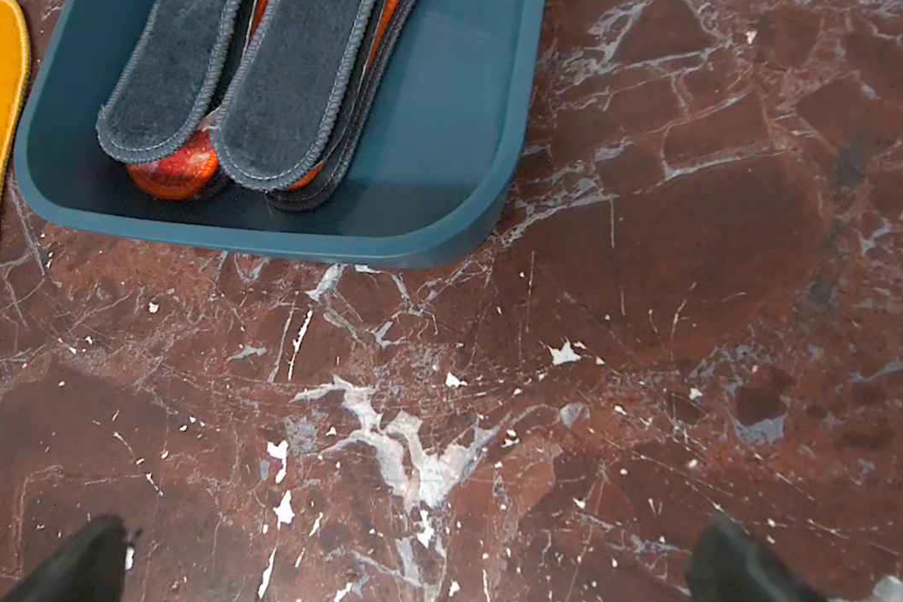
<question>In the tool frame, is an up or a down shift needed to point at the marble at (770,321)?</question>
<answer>In the end effector's frame, pointing straight at the marble at (770,321) requires the gripper to move down.</answer>
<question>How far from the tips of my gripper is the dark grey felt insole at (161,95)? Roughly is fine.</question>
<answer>About 27 cm from the dark grey felt insole at (161,95).</answer>
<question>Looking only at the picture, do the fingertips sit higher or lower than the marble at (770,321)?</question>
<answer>In the picture, the fingertips appear lower than the marble at (770,321).</answer>
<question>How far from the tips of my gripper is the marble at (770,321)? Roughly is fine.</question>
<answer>About 20 cm from the marble at (770,321).</answer>
